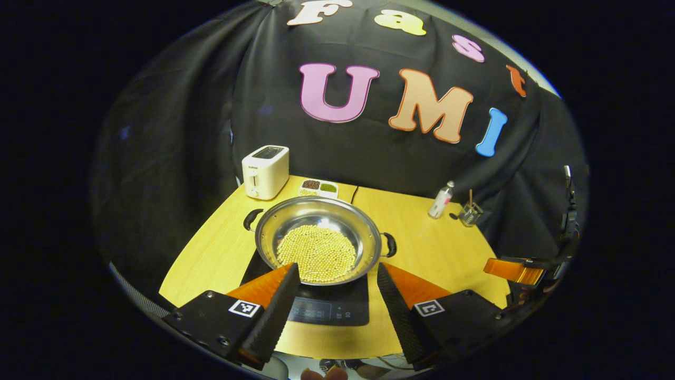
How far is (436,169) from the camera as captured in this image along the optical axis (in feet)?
2.17

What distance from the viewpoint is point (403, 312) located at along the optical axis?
0.07 m

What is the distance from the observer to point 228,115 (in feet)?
1.77

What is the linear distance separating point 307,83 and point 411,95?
0.39 meters

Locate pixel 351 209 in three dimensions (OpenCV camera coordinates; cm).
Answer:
(3.5, 4.5, 40.8)

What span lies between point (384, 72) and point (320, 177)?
58.4 centimetres

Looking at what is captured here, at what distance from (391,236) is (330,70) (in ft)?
2.29

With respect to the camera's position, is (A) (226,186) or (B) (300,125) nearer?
(B) (300,125)

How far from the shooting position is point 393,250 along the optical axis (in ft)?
1.46

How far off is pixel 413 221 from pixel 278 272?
57.9 cm

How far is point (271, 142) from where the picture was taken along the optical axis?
675 mm

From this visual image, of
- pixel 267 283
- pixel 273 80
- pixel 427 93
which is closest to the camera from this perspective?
pixel 267 283

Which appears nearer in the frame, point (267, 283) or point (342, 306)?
point (267, 283)

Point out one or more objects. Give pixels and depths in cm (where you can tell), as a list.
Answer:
- white toaster (265, 171): 50.6 cm
- small bottle (441, 200): 57.6 cm
- steel pot (316, 218): 42.3 cm
- wooden table (437, 248): 46.4 cm
- black induction cooktop (329, 310): 24.9 cm
- glass holder (469, 214)

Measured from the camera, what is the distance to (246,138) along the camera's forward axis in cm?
64.7

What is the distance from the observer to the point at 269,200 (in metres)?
0.58

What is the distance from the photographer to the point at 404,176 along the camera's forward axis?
71.1 centimetres

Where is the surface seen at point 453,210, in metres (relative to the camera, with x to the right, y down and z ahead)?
(0.571, 0.097, 0.681)
